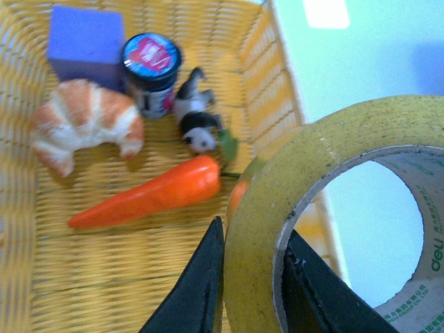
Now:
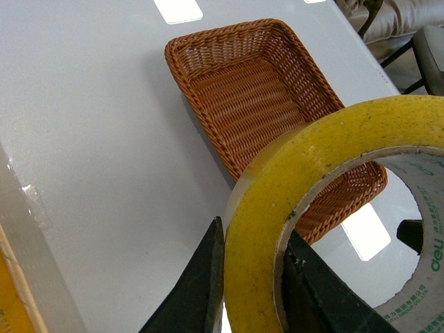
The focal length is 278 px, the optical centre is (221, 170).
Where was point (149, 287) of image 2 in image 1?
hidden
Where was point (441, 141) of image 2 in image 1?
moved
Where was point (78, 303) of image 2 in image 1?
hidden
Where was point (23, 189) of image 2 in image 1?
hidden
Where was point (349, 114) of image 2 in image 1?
moved
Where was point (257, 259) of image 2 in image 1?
moved
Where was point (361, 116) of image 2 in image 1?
moved
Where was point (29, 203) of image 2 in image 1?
hidden
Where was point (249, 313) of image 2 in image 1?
moved
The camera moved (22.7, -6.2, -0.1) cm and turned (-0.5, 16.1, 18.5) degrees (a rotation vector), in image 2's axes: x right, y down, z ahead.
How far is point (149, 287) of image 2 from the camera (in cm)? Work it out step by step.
In image 1: hidden, so can't triangulate
Depth by eye: about 33.5 cm
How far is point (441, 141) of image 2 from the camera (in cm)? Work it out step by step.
In image 1: it moved, so can't triangulate
Depth by eye: about 7.9 cm
